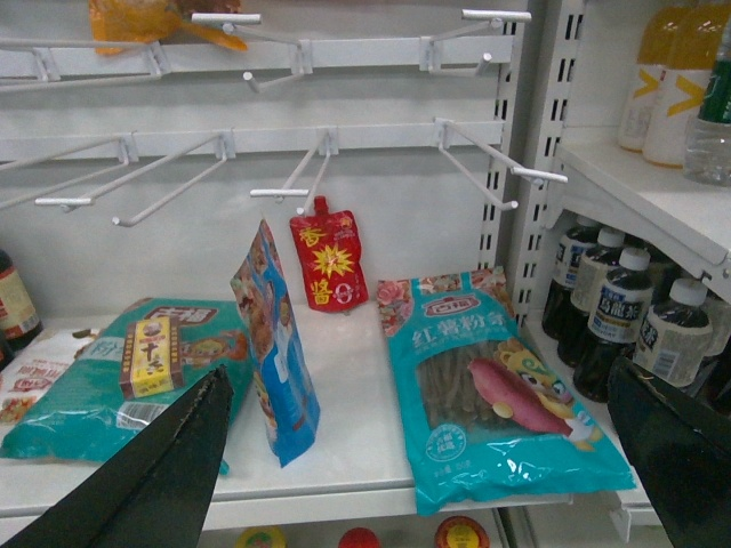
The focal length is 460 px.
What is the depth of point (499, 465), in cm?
42.7
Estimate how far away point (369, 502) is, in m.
0.445
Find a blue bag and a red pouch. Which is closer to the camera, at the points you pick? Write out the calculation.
Blue bag: pixel (274, 343), depth ≈ 40.5 cm
Red pouch: pixel (329, 262), depth ≈ 68.9 cm
Depths: 40.5 < 68.9
Answer: blue bag
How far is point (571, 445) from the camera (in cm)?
44.3
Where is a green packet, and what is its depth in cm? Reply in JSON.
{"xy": [86, 409], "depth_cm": 45.8}
